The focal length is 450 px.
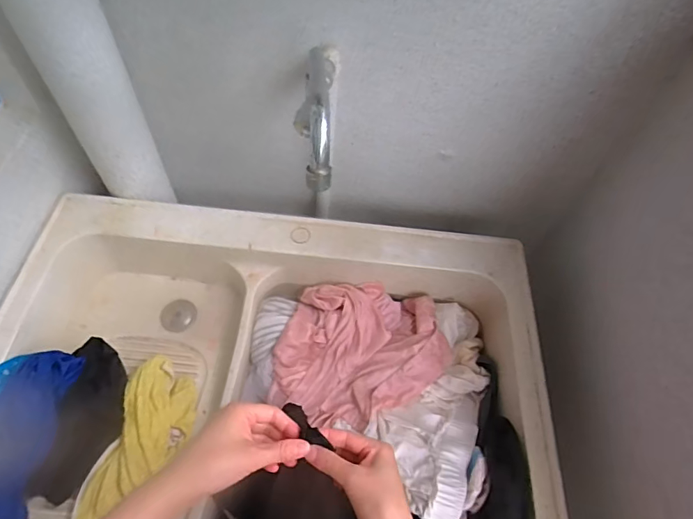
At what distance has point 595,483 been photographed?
65.3 cm

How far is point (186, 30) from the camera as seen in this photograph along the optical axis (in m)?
0.67

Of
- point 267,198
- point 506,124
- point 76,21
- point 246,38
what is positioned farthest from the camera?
point 267,198

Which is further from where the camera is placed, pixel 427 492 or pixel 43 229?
pixel 43 229

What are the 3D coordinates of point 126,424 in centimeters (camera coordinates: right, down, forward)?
(-30.9, 23.1, 62.8)

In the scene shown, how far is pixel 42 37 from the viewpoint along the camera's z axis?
0.56 meters

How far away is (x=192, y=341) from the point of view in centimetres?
81.3

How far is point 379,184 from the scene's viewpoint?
35.09 inches

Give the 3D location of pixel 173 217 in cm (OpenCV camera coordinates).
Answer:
(-31.1, -7.6, 80.4)

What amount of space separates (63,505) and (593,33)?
3.065ft

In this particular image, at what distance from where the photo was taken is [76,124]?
686 millimetres

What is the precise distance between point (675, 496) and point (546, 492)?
0.15 meters

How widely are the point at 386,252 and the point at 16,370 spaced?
58.8 cm

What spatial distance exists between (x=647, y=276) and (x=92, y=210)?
884 mm

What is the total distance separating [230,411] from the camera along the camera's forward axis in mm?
434

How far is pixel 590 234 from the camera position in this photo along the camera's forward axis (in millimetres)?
765

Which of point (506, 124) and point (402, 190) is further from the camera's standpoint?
point (402, 190)

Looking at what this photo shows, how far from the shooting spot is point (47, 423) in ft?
2.00

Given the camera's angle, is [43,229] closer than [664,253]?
No

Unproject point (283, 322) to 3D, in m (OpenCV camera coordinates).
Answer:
(-0.113, 0.112, 0.797)

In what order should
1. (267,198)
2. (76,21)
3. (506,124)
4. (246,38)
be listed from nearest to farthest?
(76,21), (246,38), (506,124), (267,198)

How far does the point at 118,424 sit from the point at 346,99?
1.944ft

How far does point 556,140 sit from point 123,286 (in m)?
0.82
